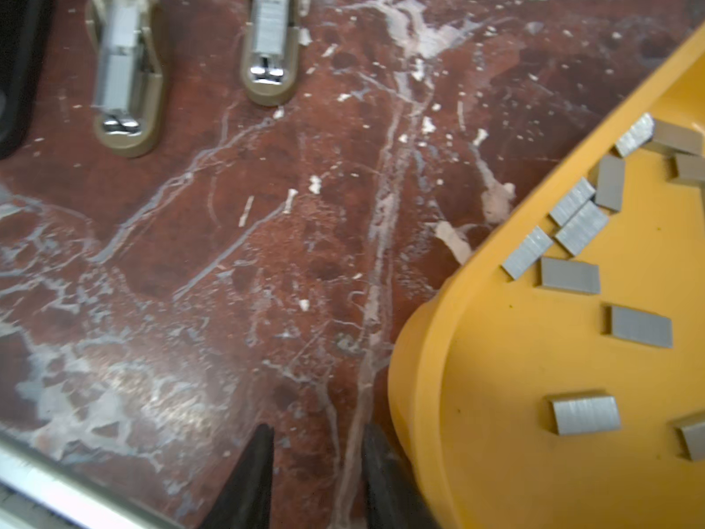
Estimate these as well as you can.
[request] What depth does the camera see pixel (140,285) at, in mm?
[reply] Close to 125 mm.
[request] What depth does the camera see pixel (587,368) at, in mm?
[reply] Close to 148 mm.
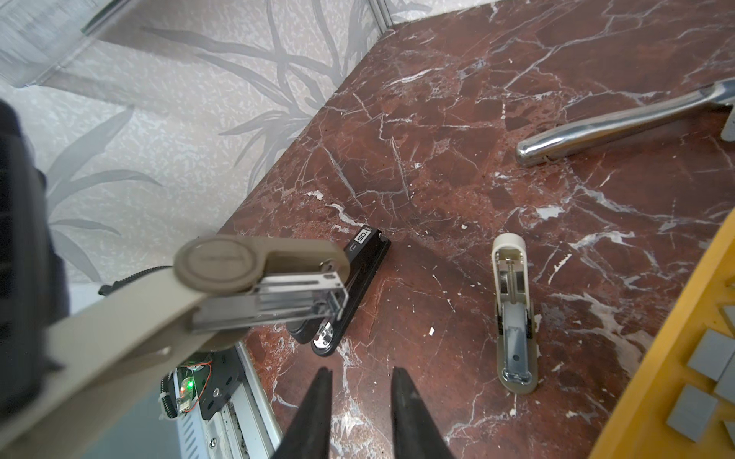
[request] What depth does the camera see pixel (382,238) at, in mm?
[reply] Close to 334 mm.
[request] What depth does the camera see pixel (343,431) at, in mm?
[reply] Close to 248 mm.
